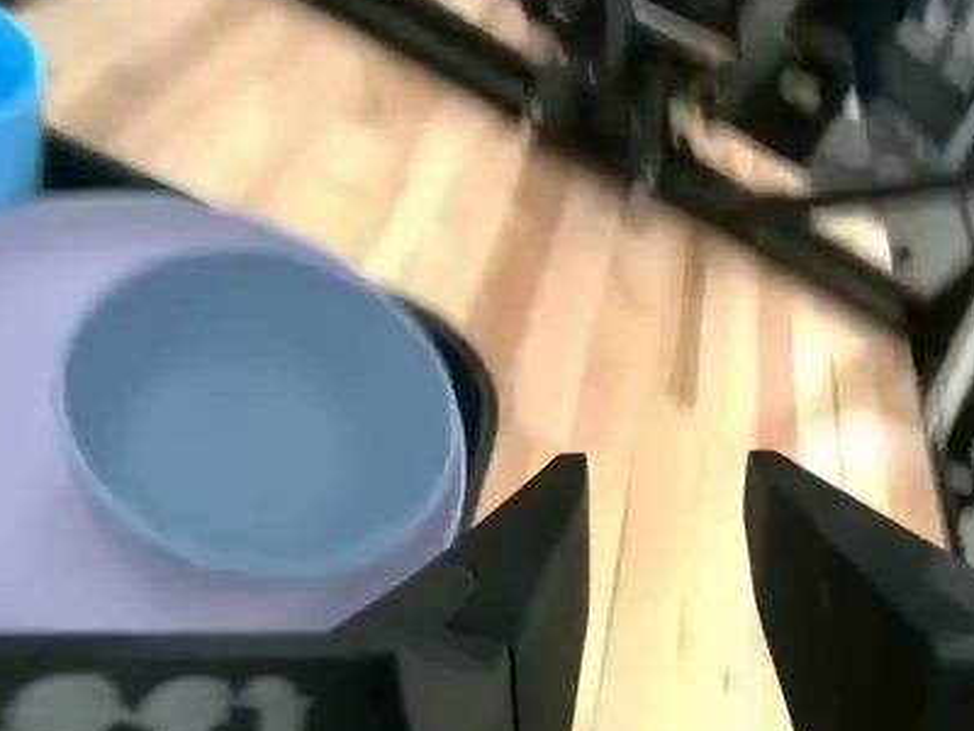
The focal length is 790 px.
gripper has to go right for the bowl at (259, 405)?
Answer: no
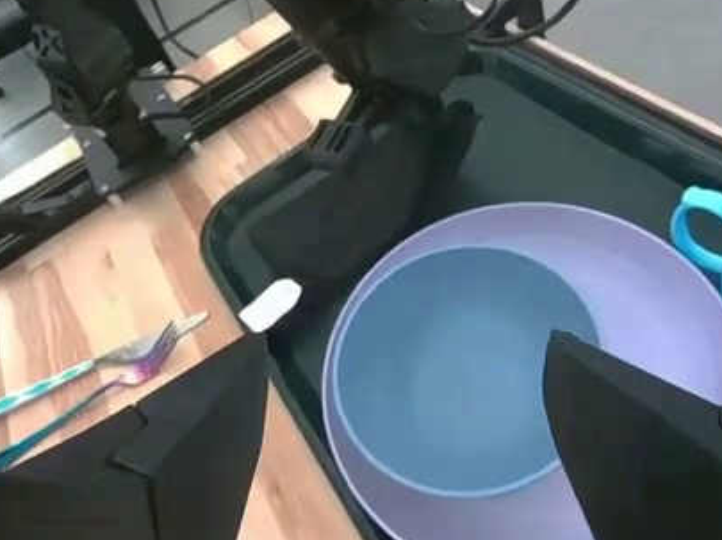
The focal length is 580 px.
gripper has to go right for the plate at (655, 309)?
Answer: yes
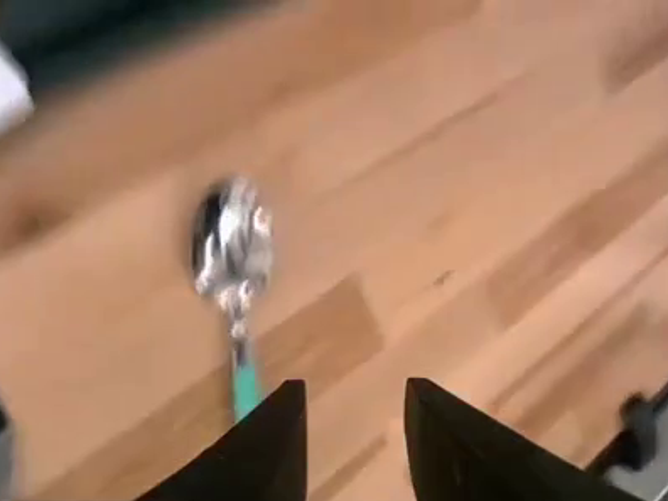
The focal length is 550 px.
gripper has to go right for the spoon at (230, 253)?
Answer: no
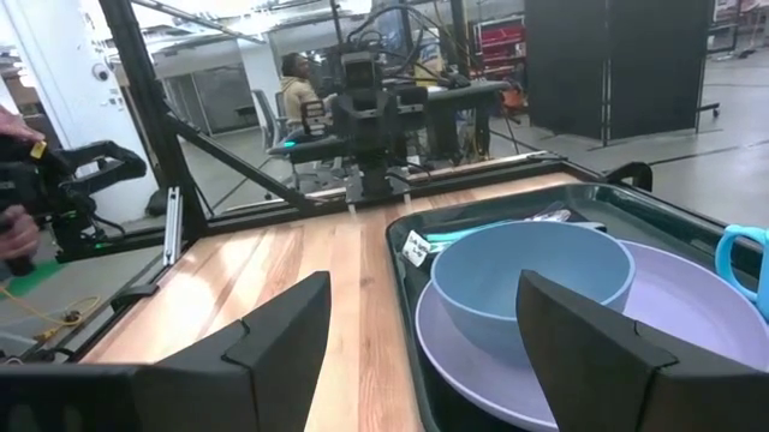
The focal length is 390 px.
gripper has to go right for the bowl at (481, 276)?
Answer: yes
